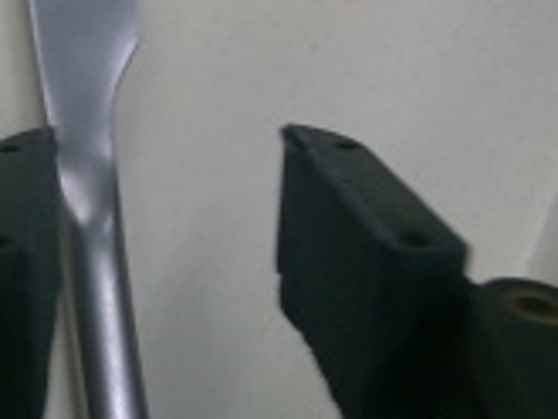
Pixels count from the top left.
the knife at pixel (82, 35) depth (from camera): 5.3 in
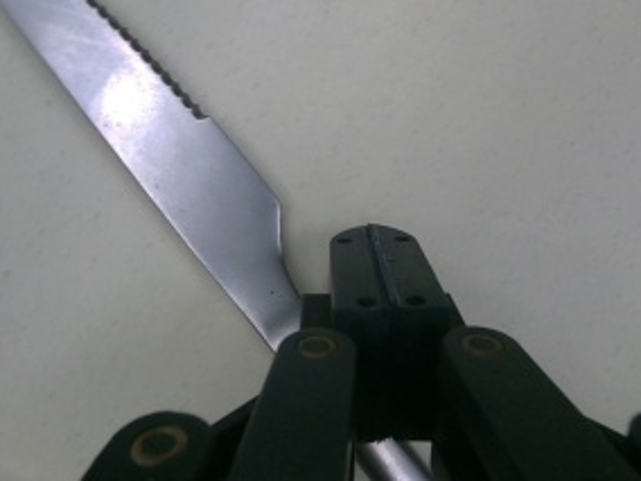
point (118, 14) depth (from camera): 4.5 in
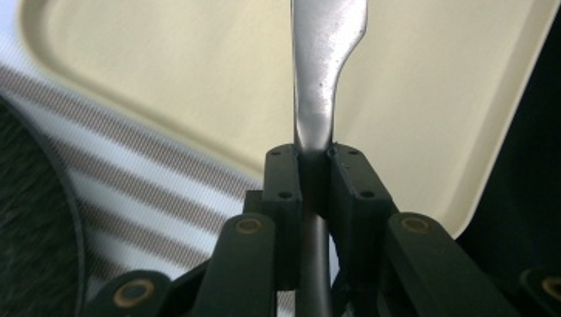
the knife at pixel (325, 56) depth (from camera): 3.4 in
